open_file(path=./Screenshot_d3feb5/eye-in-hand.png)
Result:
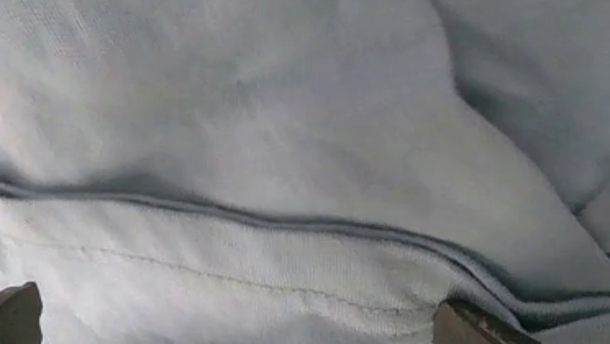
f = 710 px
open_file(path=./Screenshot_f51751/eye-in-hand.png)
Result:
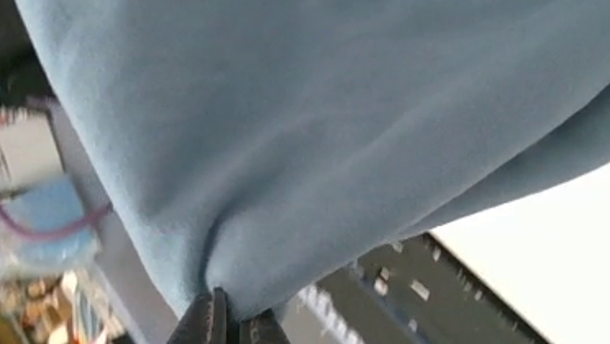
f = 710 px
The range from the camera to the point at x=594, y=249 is 301 millimetres.
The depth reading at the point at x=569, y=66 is 189 millimetres.
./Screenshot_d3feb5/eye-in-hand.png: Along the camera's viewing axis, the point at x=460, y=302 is 138 millimetres out.
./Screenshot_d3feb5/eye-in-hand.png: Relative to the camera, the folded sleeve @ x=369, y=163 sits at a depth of 138 millimetres.
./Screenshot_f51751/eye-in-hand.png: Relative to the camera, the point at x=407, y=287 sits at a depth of 407 millimetres.
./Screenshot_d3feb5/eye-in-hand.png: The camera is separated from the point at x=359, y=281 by 148 millimetres.
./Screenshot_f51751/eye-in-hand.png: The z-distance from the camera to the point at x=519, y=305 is 344 millimetres.
